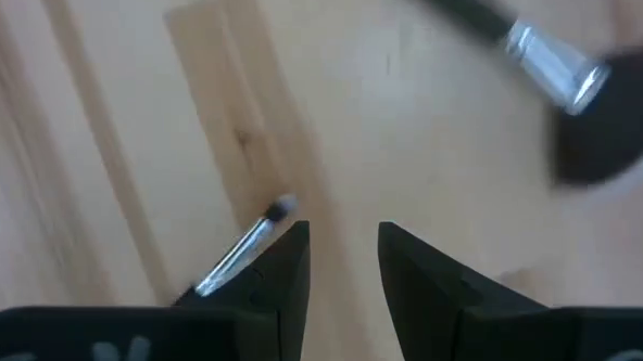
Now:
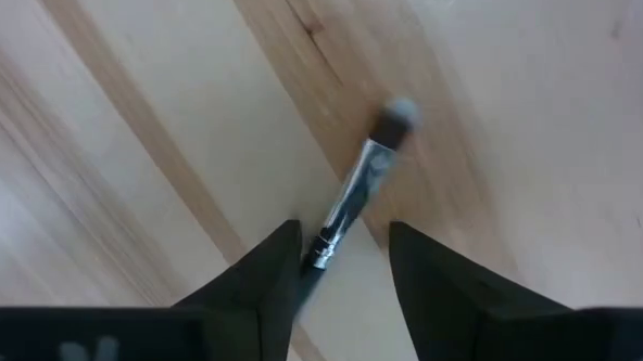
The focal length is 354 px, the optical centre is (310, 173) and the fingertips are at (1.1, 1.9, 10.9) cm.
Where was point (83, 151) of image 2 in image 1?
[72, 190]
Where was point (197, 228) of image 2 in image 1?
[137, 259]
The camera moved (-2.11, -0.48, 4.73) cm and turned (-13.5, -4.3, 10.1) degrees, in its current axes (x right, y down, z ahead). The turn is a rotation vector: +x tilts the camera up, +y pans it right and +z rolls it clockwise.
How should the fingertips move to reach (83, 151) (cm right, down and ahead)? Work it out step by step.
Match in image 1: (72, 190)
Lens distortion: small
Without the rotation = (72, 190) rotated by (13.5, 4.3, -10.1) degrees = (107, 145)
Parallax in x = 107 - 83 = 24 px
Pixels from centre = 107 - 310 = -203 px
Depth = (focal length × move right - pixels from centre × move ahead) / parallax = (354 × (-2.11) - (-203) × 4.73) / 24 = (-746.94 - (-960.19)) / 24 = 213.25 / 24 = 8.9 cm
Right of the camera = (x - centre x) × depth / focal length = (83 - 310) × 8.9 / 354 = -5.7 cm
Down from the camera = (y - centre y) × depth / focal length = (151 - 173) × 8.9 / 354 = -0.6 cm
Offset = (right, down, depth) - fingertips = (-5.7, -0.6, 8.9) - (1.1, 1.9, 10.9) = (-6.8, -2.5, -2.0) cm
Between the fingers? no
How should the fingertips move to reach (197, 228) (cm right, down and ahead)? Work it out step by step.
Match in image 1: (137, 259)
Lens distortion: small
Without the rotation = (137, 259) rotated by (13.5, 4.3, -10.1) degrees = (184, 198)
Parallax in y = 198 - 228 = -30 px
Pixels from centre = 198 - 173 = 25 px
Depth = (focal length × move down - pixels from centre × move ahead) / parallax = (354 × (-0.48) - 25 × 4.73) / (-30) = (-169.92 - 118.25) / (-30) = -288.17 / (-30) = 9.6 cm
Right of the camera = (x - centre x) × depth / focal length = (197 - 310) × 9.6 / 354 = -3.1 cm
Down from the camera = (y - centre y) × depth / focal length = (228 - 173) × 9.6 / 354 = 1.5 cm
Offset = (right, down, depth) - fingertips = (-3.1, 1.5, 9.6) - (1.1, 1.9, 10.9) = (-4.2, -0.4, -1.3) cm
Between the fingers? maybe
